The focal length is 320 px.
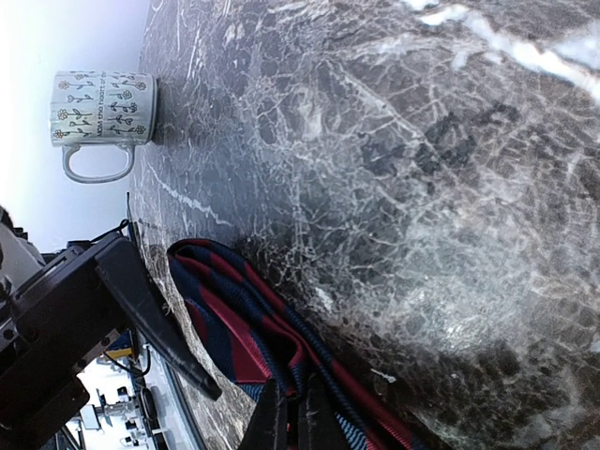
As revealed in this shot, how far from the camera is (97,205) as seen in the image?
2.131 ft

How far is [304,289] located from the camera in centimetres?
10.3

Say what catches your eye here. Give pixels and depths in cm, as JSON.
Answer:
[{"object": "flowered mug", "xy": [98, 117], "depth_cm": 27.7}]

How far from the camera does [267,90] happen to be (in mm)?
115

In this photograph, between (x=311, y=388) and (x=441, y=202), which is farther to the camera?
(x=311, y=388)

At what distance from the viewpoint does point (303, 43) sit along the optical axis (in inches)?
3.69

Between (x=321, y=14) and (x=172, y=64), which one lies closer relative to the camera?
(x=321, y=14)

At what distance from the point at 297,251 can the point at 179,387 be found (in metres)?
0.313

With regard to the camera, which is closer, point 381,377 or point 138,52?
point 381,377

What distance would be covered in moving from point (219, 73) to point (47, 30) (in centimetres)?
58.0

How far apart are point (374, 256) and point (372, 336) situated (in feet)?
0.069

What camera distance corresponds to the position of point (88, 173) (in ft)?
1.977

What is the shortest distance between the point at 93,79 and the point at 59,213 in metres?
0.490

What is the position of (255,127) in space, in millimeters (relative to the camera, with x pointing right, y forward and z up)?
(-14, 124, 39)

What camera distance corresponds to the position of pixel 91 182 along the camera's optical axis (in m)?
0.313

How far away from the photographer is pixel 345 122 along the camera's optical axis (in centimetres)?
8.2

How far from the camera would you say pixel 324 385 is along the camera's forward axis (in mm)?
84

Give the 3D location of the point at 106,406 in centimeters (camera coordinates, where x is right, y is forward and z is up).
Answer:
(-189.0, 255.4, -184.9)
